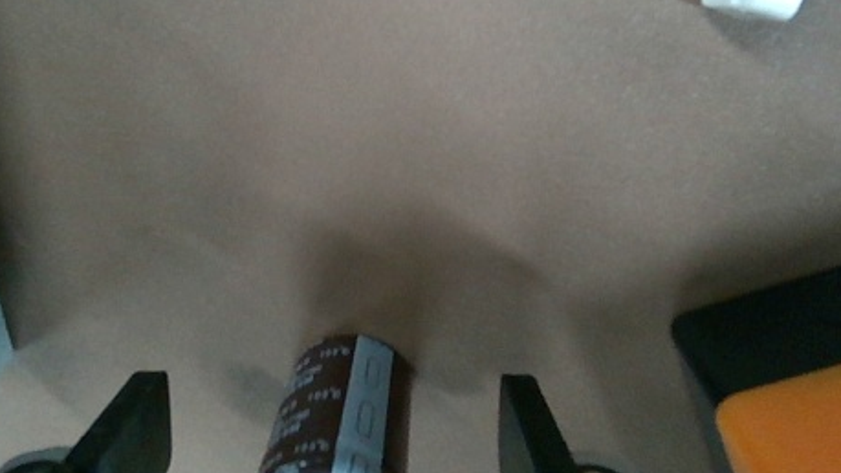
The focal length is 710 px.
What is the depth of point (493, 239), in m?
0.158
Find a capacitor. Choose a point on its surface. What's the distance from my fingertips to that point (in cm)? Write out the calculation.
Where the fingertips would meet: pixel (333, 426), depth ≈ 16.4 cm
Capacitor: pixel (328, 453), depth ≈ 12.7 cm
Forward = object depth - fingertip depth = 12.7 - 16.4 = -3.7 cm
Right of the fingertips ≈ 0.2 cm
Down from the fingertips ≈ -0.9 cm
Straight-line distance = √(forward² + right² + down²) = √((-3.7)² + 0.2² + (-0.9)²) = 3.8 cm
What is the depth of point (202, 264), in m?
0.165
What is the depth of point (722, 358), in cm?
14.1
